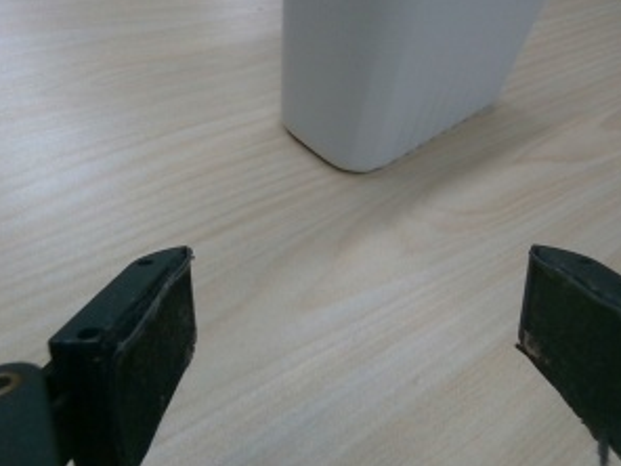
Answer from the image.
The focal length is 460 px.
### distance the holder near (403,72) and the spot at (338,204)
[cm]
6.6 centimetres.

### Depth of the spot at (108,72) from the viewer? [cm]
27.4 centimetres.

### Which object, the holder near (403,72) or the spot at (330,401), has more distance to the camera?
The holder near (403,72).

### What's the distance from my viewpoint to the spot at (338,204)? [cm]
21.8 centimetres.

### Please identify which of the spot at (45,284) and the spot at (330,131) is nearest the camera.
The spot at (45,284).

### Roughly how far is the spot at (131,334) from the spot at (248,387) in the actual scene? [cm]
9.1 centimetres.

### What is the true 3D distance from the spot at (45,284) to the spot at (330,131)? [cm]
13.8 centimetres.

### Which lies at a shorter distance from the camera: the spot at (131,334) or the spot at (248,387)?
The spot at (131,334).

